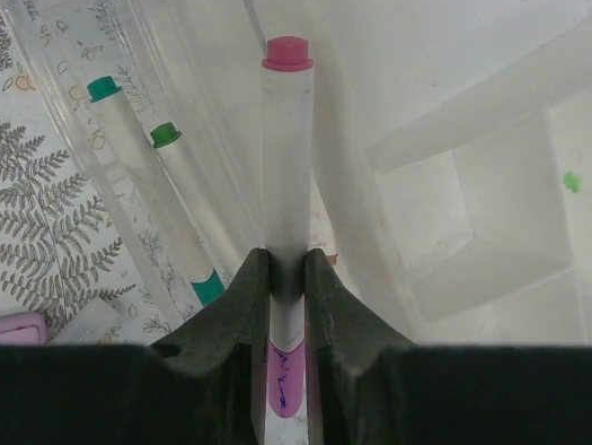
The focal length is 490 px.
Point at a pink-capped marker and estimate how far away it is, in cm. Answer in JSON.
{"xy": [286, 66], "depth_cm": 11.6}
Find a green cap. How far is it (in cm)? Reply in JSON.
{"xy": [164, 136], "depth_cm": 19.5}
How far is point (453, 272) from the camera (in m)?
0.198
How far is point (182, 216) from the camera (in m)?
0.202
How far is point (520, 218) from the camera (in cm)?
18.7
